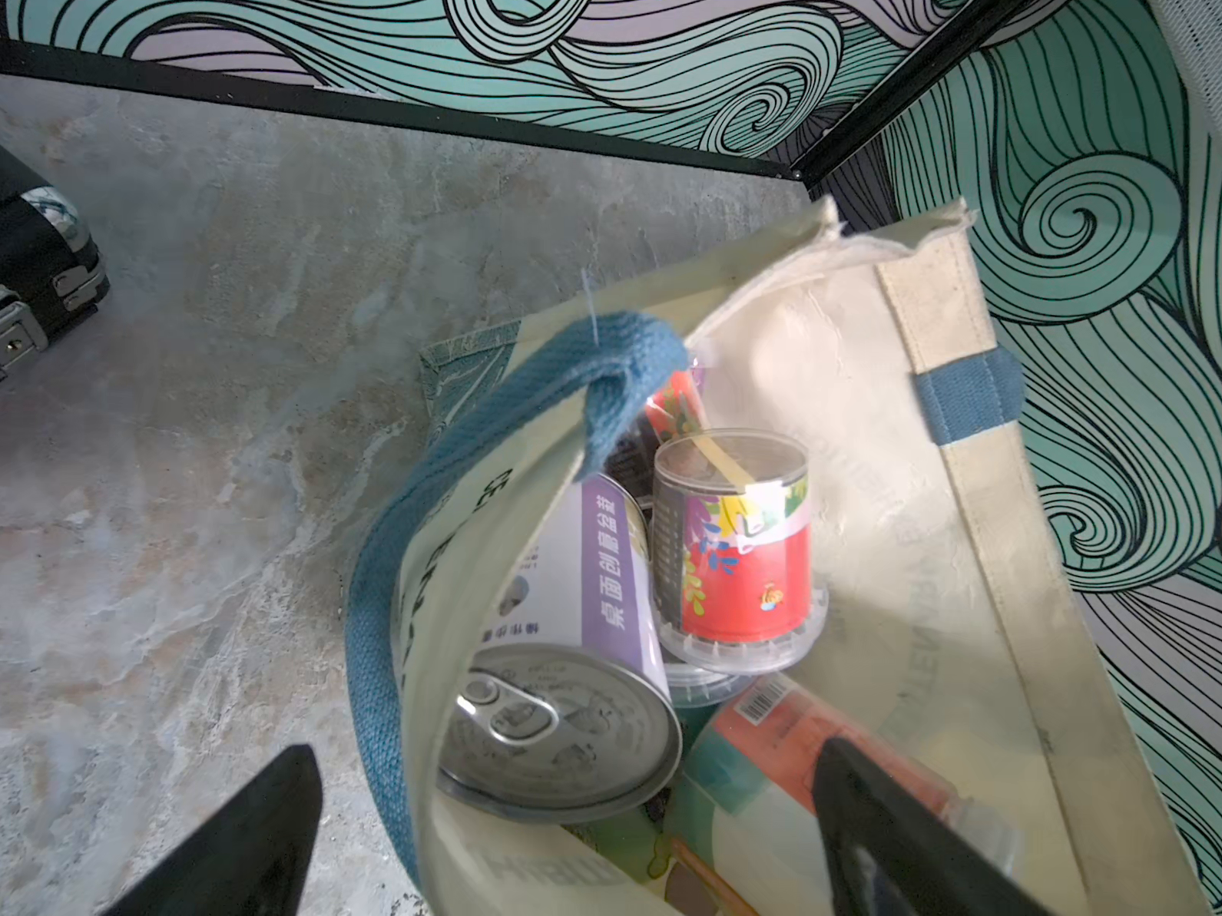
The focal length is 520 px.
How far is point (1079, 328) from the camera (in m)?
0.526
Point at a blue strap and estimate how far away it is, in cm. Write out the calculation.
Position in the image: (972, 389)
Edge pixels: (961, 358), (985, 429)
Apparent size = sqrt((985 - 961)^2 + (429 - 358)^2) = 75 px
Real size ≈ 3.9 cm
Distance from the camera = focal length * real size / apparent size = 520 * 3.9 / 75 = 27.0 cm
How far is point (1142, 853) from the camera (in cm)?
19.3
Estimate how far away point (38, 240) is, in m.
0.191
